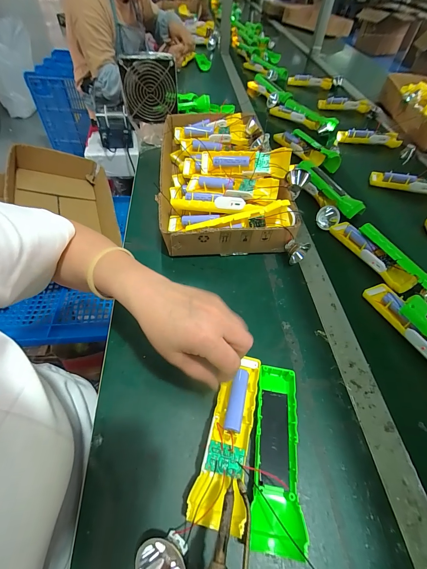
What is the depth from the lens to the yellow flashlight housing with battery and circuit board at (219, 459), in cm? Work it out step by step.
Edge pixels: (249, 357), (231, 536)
Physical span across the line of sight: about 19.1 cm
Span in the image = sqrt((249 - 231)^2 + (536 - 357)^2) = 180 px
Focal length: about 270 px
Distance = focal length * physical span / span in the image = 270 * 19.1 / 180 = 28.6 cm
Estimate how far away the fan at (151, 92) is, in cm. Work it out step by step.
Edge pixels: (149, 52), (149, 123)
Physical span across the line of sight: about 16.1 cm
Span in the image = 123 - 52 = 71 px
Distance = focal length * physical span / span in the image = 270 * 16.1 / 71 = 61.2 cm
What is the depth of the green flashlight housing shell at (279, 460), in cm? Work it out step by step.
Edge pixels: (279, 367), (279, 556)
Physical span across the line of sight: about 19.6 cm
Span in the image = 556 - 367 = 189 px
Distance = focal length * physical span / span in the image = 270 * 19.6 / 189 = 28.0 cm
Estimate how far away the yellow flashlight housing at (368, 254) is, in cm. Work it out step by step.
Edge pixels: (333, 225), (411, 289)
Physical span across the line of sight: about 17.4 cm
Span in the image = sqrt((411 - 333)^2 + (289 - 225)^2) = 101 px
Distance = focal length * physical span / span in the image = 270 * 17.4 / 101 = 46.5 cm
